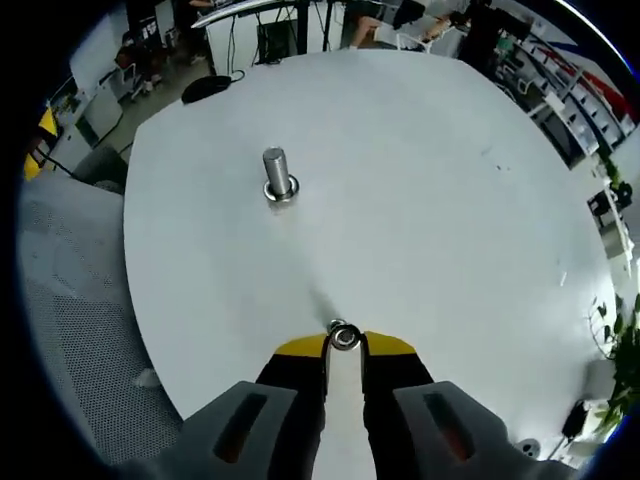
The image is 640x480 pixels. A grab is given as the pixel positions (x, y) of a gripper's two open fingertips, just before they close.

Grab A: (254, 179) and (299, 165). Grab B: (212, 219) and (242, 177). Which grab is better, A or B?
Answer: A

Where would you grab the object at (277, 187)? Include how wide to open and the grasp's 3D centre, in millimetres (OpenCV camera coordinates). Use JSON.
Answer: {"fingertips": [[260, 186], [296, 166]], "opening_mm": 40, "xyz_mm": [-53, -60, 187]}

